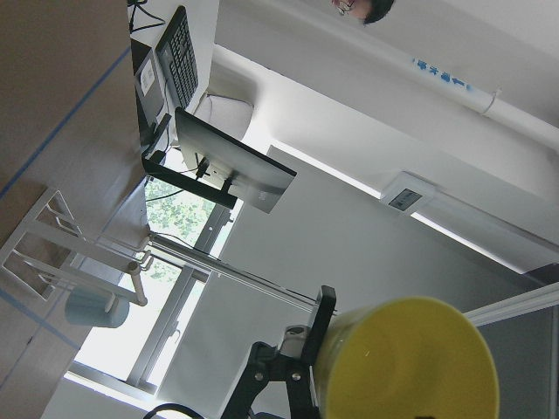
whether the spot at (x=280, y=165) is farther from the viewer than the spot at (x=301, y=254) -> No
How far does the spot at (x=21, y=205) lie from the point of view of this shot, in millimeters? -> Roughly 556 millimetres
Tell me how far into the scene the spot at (x=309, y=126) sits, measured from the camera. Report lengths in millimeters. -> Roughly 2500 millimetres
In this picture, how far from the camera is the spot at (x=200, y=333), in millimeters? -> Roughly 2361 millimetres
Find the distance between the spot at (x=21, y=205) and the spot at (x=36, y=332). Report lengths in millimeters. -> Roughly 359 millimetres
Tell me the distance between the camera and the spot at (x=36, y=332). Report lengths in millimeters. -> Roughly 790 millimetres
Distance of the spot at (x=52, y=213) relative to the spot at (x=280, y=165), in millimeters? -> Roughly 484 millimetres
Work out how far the spot at (x=52, y=213) is from the camera's viewpoint. Report lengths in millimeters. -> Roughly 641 millimetres
